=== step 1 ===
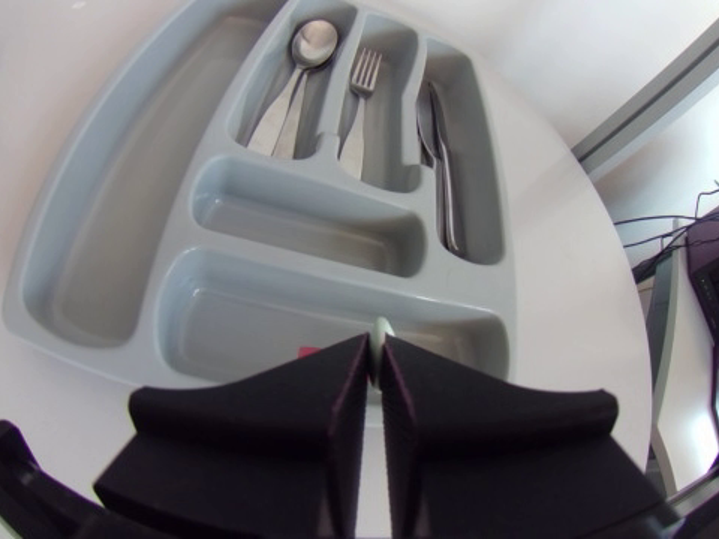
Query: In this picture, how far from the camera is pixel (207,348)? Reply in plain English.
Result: Pixel (207,348) has a depth from the camera of 6.3 inches.
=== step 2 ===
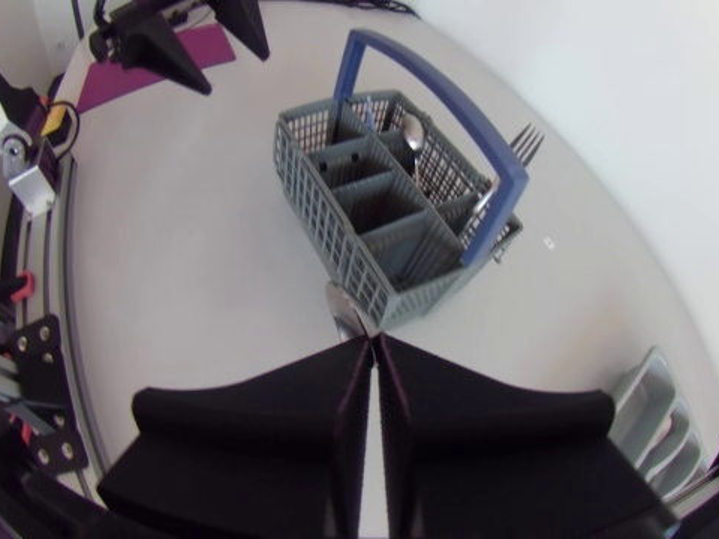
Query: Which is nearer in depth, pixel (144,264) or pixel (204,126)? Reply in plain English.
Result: Looking at pixel (144,264) and pixel (204,126), what sits nearer the lens is pixel (144,264).
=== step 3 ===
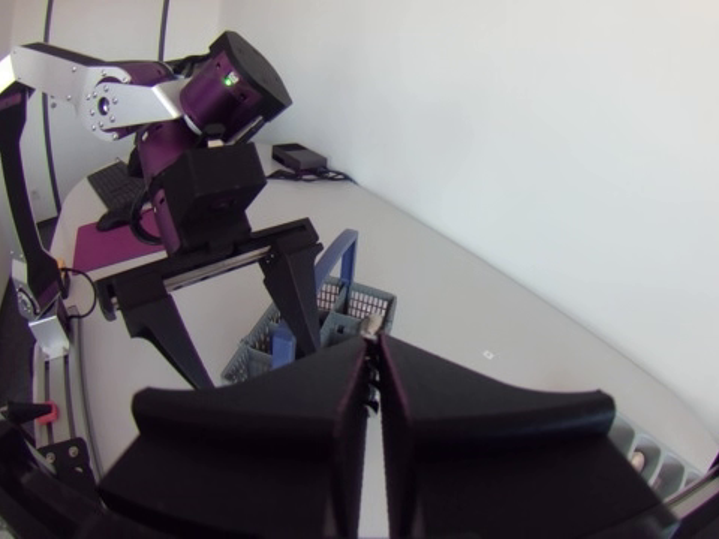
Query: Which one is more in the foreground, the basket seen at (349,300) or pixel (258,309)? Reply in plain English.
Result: Looking at the basket seen at (349,300) and pixel (258,309), the camera sits closer to the basket seen at (349,300).
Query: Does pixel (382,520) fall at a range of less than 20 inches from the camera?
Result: Yes.
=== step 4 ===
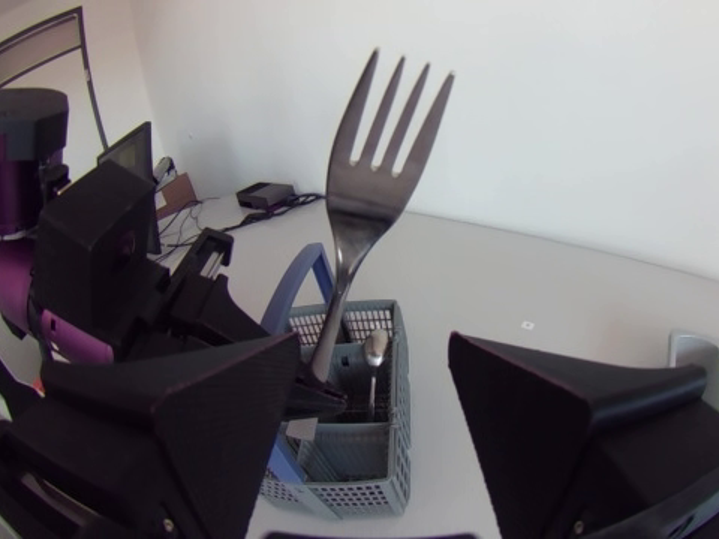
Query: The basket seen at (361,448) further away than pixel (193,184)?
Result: No.
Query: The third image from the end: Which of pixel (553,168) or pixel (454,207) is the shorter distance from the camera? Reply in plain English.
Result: In the comparison between pixel (553,168) and pixel (454,207), the closer to the camera is pixel (454,207).
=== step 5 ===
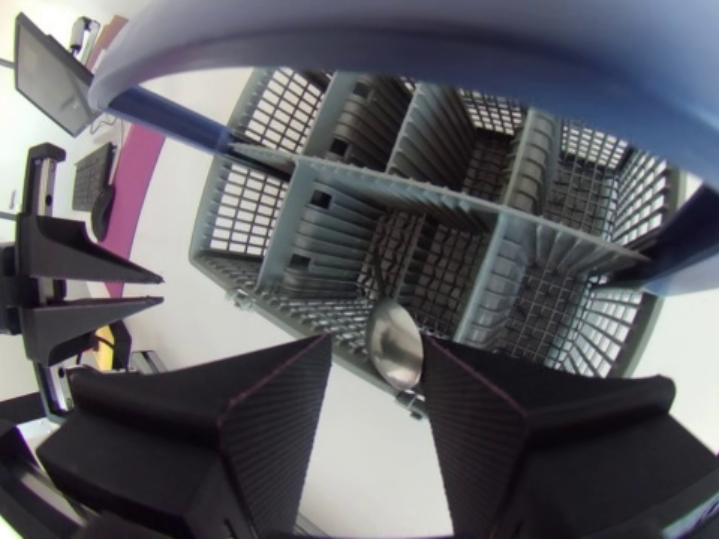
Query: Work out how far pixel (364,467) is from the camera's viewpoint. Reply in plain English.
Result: Measured from the camera, pixel (364,467) is 9.9 inches away.
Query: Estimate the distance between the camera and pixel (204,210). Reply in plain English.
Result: The camera sees pixel (204,210) at a depth of 7.6 inches.
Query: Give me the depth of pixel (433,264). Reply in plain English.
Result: Pixel (433,264) appears at a camera distance of 8.9 inches.
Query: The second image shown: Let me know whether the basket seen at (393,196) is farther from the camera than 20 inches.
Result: No.
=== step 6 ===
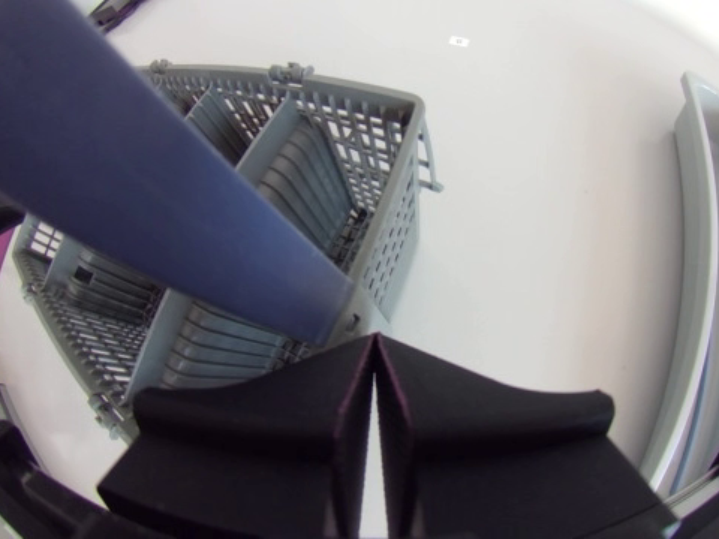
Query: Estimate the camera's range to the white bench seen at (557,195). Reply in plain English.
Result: The white bench seen at (557,195) is at a depth of 8.0 inches.
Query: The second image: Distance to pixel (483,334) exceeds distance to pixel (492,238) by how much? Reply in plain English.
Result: From the camera, pixel (483,334) is more distant than pixel (492,238) by 5.3 inches.
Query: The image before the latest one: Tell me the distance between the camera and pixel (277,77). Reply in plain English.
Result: The z-distance from the camera to pixel (277,77) is 8.3 inches.
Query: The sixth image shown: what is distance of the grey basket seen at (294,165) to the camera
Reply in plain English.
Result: The picture puts the grey basket seen at (294,165) at a depth of 5.8 inches.
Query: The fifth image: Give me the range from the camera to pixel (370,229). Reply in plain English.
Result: The range from the camera to pixel (370,229) is 9.1 inches.
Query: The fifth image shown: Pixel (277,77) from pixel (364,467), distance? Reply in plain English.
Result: The distance of pixel (277,77) from pixel (364,467) is about 12.3 inches.
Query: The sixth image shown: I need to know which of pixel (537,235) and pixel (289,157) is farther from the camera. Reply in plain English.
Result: Of pixel (537,235) and pixel (289,157), the one sitting further away is pixel (537,235).
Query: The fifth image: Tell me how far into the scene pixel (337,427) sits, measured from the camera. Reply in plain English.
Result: The camera depth at pixel (337,427) is 10.5 inches.
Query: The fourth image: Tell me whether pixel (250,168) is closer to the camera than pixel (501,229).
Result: No.
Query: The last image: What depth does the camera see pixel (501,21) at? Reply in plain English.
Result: The range from the camera to pixel (501,21) is 10.5 inches.
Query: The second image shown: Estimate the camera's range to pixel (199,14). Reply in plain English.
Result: Pixel (199,14) has a depth from the camera of 26.0 inches.
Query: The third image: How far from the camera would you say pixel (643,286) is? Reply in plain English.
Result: Relative to the camera, pixel (643,286) sits at a depth of 20.4 inches.
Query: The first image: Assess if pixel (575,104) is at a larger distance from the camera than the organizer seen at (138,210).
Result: Yes.
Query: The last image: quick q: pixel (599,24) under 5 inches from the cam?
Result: No.
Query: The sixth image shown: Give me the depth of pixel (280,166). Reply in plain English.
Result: Pixel (280,166) has a depth from the camera of 5.7 inches.
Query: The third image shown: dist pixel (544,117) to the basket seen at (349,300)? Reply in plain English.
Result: Straight-line distance, pixel (544,117) to the basket seen at (349,300): 22.2 inches.
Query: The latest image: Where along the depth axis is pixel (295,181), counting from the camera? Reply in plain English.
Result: In camera coordinates, pixel (295,181) has a depth of 5.9 inches.
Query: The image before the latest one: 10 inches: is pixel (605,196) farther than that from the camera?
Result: No.
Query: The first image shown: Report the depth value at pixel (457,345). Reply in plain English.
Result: In camera coordinates, pixel (457,345) has a depth of 8.2 inches.
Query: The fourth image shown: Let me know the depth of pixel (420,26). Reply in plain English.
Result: The distance from the camera to pixel (420,26) comes out to 22.9 inches.
